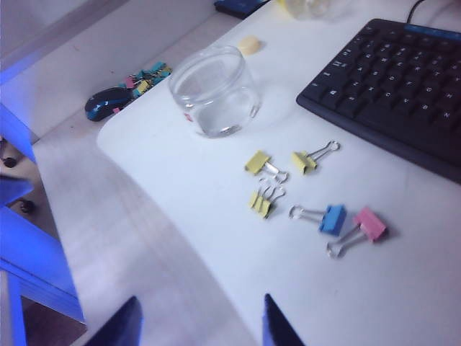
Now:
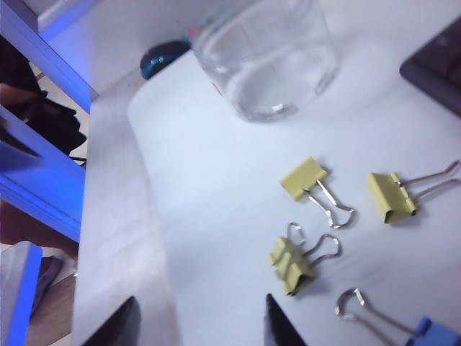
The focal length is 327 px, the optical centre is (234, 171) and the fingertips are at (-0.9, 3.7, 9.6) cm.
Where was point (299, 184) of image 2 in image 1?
[256, 165]
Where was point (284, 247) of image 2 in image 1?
[257, 196]
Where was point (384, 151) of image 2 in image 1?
[296, 142]
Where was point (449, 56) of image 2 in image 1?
[319, 91]
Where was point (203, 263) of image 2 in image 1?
[204, 219]
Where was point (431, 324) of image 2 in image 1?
[331, 207]
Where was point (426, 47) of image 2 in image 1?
[307, 88]
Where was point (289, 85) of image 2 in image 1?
[232, 114]
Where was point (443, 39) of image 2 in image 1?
[314, 83]
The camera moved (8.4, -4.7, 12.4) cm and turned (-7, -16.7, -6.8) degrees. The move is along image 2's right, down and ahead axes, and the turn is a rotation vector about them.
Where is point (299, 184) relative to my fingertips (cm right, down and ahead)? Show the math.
In image 1: (256, 165)
Lens distortion: small
Without the rotation = (256, 165) rotated by (7, 16.7, 6.8) degrees = (360, 132)
Shift in x = 360 - 299 = 61 px
Pixels from centre = 360 - 234 = 126 px
Depth = (focal length * move right - pixels from centre * move ahead) / shift = (327 * 8.4 - 126 * 12.4) / 61 = (2746.8 - 1562.4) / 61 = 1184.4 / 61 = 19.4 cm
Right of the camera = (x - centre x) * depth / focal length = (299 - 234) * 19.4 / 327 = 3.9 cm
Down from the camera = (y - centre y) * depth / focal length = (184 - 171) * 19.4 / 327 = 0.8 cm
Offset = (right, down, depth) - fingertips = (3.9, 0.8, 19.4) - (-0.9, 3.7, 9.6) = (4.8, -2.9, 9.8) cm
Would closing now pinch that exact spot? no
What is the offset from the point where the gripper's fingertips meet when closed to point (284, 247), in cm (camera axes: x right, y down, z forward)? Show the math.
In image 1: (257, 196)
Lens distortion: small
Without the rotation = (257, 196) rotated by (7, 16.7, 6.8) degrees = (356, 165)
Shift in y = 165 - 247 = -82 px
Pixels from centre = 165 - 171 = -6 px
Depth = (focal length * move down - pixels from centre * move ahead) / shift = (327 * (-4.7) - (-6) * 12.4) / (-82) = (-1536.9 - (-74.4)) / (-82) = -1462.5 / (-82) = 17.8 cm
Right of the camera = (x - centre x) * depth / focal length = (284 - 234) * 17.8 / 327 = 2.7 cm
Down from the camera = (y - centre y) * depth / focal length = (247 - 171) * 17.8 / 327 = 4.1 cm
Offset = (right, down, depth) - fingertips = (2.7, 4.1, 17.8) - (-0.9, 3.7, 9.6) = (3.6, 0.4, 8.2) cm
Would closing now pinch that exact spot? no
